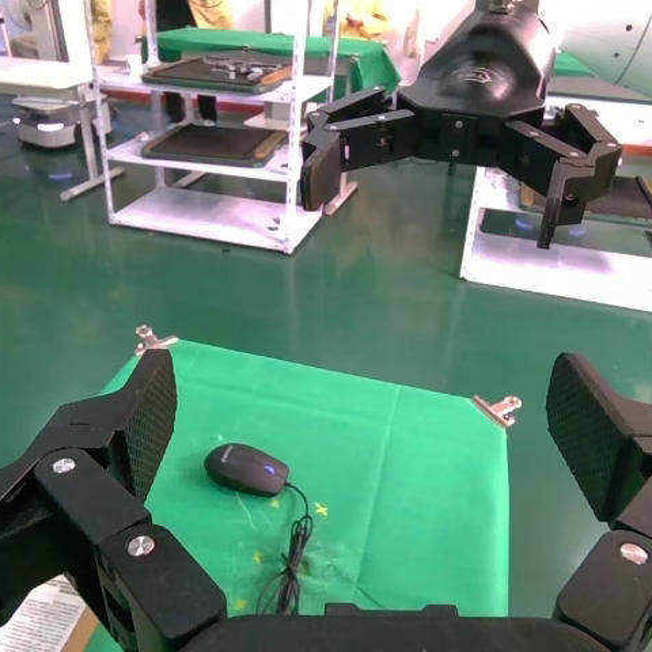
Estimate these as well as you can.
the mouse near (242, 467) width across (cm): 5.5
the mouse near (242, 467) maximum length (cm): 10.1
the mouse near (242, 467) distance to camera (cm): 71.3
